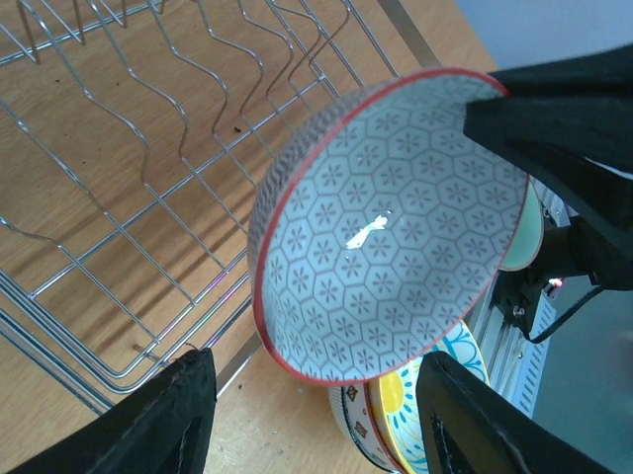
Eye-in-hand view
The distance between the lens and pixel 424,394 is 9.0 cm.
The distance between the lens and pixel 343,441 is 30.7 cm.
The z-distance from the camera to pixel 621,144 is 9.9 cm.
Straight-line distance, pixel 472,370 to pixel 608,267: 22.6 cm.
